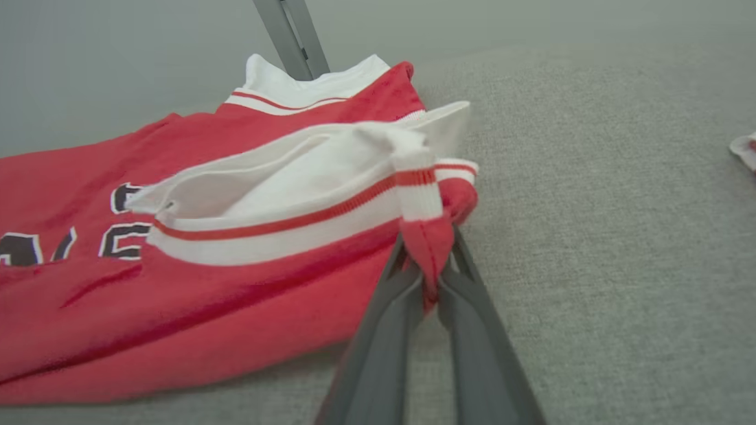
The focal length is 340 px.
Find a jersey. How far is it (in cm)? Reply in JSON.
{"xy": [184, 285], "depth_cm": 13.1}
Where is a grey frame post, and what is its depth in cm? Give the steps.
Position in the image: (281, 16)
Edge pixels: (262, 22), (305, 2)
Apparent span = sqrt((305 - 262)**2 + (22 - 2)**2) = 47 px
Physical span ~ 8.1 cm
Depth = focal length * physical span / apparent span = 340 * 8.1 / 47 = 58.6 cm
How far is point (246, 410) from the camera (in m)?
0.116
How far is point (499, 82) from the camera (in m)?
0.250
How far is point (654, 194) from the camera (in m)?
0.151
